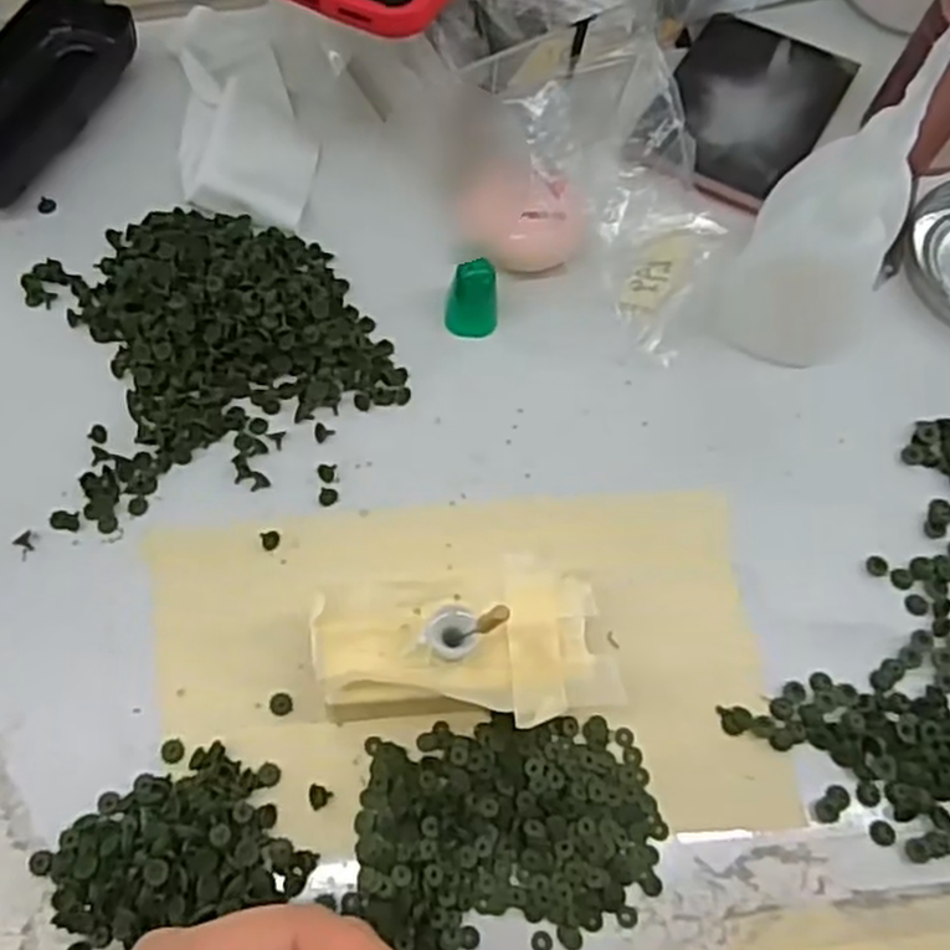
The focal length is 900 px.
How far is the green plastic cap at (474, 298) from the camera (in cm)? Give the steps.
Endpoints: (472, 259), (471, 339)
True size: about 3.0 cm
Apparent size = sqrt((472 - 471)^2 + (339 - 259)^2) = 80 px
Distance = focal length * true size / apparent size = 900 * 3.0 / 80 = 33.8 cm
